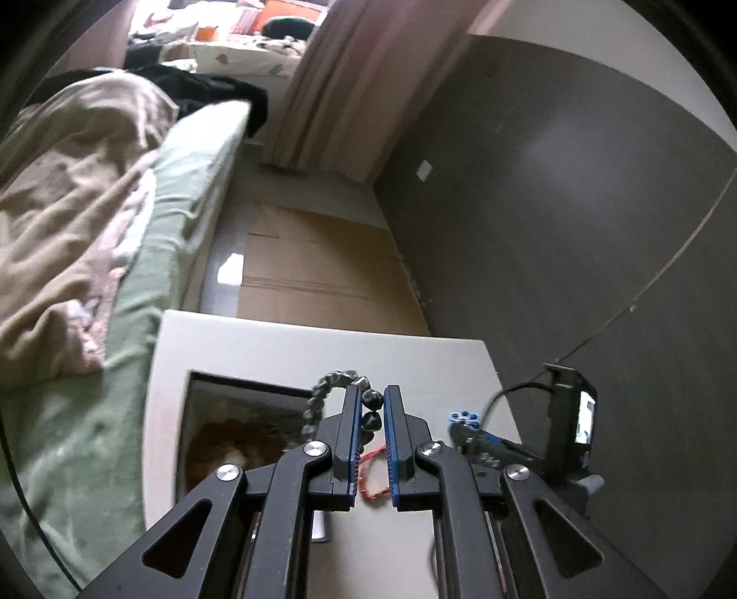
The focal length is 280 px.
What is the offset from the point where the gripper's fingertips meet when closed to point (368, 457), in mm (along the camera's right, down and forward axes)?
(-2, 96, 119)

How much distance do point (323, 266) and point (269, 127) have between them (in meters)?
0.847

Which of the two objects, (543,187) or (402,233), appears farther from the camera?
(402,233)

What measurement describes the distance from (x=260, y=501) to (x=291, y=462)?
0.050ft

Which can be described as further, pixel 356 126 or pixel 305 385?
pixel 356 126

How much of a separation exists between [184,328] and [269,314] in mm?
605

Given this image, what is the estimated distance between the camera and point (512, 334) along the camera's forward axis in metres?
0.745

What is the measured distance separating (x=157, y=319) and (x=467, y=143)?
1.167m

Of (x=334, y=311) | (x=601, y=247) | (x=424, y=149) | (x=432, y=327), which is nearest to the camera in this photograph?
(x=601, y=247)

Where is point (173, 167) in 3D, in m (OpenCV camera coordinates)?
(-0.369, -0.287, 0.377)

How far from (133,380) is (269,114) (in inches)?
56.93

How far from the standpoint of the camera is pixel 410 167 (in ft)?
4.211

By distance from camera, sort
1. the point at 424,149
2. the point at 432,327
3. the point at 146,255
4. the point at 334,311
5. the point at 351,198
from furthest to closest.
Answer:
the point at 351,198, the point at 424,149, the point at 432,327, the point at 334,311, the point at 146,255

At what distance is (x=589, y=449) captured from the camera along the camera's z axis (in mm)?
172

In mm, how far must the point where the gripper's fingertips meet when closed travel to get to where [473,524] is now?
86

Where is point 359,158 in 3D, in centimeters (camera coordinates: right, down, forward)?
(-6.0, -89.9, 139.2)

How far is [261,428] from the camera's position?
21.2 cm

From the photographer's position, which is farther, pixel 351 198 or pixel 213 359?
pixel 351 198

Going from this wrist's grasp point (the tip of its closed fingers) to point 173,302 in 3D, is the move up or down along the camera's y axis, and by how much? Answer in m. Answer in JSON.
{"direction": "up", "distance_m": 0.059}

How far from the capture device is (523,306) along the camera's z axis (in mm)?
722

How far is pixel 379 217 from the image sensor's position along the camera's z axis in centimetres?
145.0

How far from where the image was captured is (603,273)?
0.505 metres

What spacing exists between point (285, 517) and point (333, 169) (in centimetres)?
165.4

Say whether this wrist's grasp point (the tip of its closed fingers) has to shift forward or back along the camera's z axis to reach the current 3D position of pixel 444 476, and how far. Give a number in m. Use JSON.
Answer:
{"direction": "back", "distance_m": 0.065}

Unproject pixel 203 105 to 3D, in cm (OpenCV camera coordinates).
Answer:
(-52.5, -67.5, 57.8)

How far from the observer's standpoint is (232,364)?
0.245m

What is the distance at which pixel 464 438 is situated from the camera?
25.7 cm
